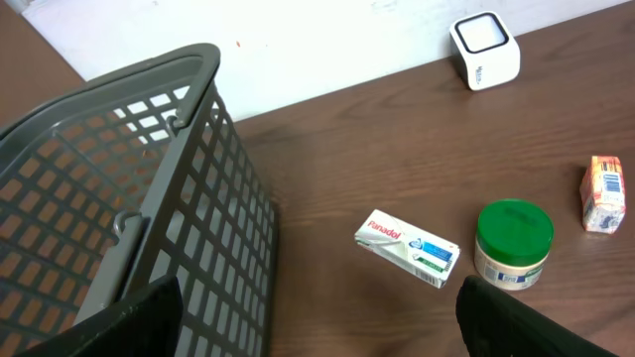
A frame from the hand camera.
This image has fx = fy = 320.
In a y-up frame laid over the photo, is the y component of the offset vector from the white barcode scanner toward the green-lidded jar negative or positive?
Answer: negative
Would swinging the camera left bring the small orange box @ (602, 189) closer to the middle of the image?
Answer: no
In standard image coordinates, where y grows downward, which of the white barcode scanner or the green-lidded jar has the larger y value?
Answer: the green-lidded jar
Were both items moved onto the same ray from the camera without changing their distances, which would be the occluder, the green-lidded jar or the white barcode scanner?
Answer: the green-lidded jar
